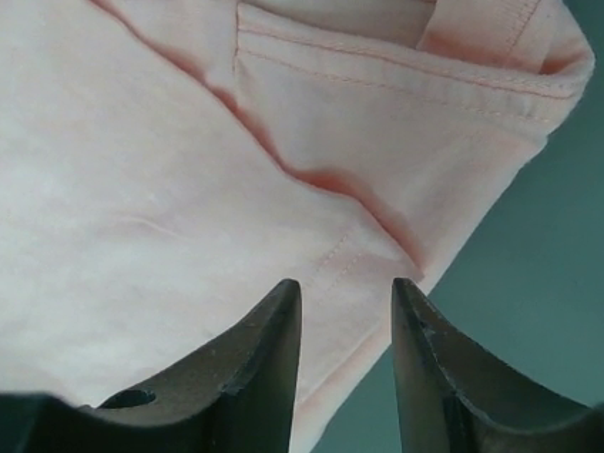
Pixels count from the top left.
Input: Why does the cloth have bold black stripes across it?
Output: The cloth has no black stripes; it is a plain pale pink.
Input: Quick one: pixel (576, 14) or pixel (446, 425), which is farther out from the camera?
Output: Pixel (576, 14).
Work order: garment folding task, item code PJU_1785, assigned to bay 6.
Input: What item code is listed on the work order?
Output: The item code listed is PJU_1785.
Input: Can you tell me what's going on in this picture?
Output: A dark two-fingered gripper is positioned over a crumpled, pale pink piece of fabric with stitched seams, lying on a dark greenish surface.
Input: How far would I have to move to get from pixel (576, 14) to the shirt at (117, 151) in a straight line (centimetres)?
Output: 14.1 centimetres.
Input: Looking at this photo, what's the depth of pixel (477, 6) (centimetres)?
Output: 12.4 centimetres.
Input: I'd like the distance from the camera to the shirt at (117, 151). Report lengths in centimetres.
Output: 18.7 centimetres.
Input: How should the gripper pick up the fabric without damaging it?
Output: Pinch a fold and lift gently
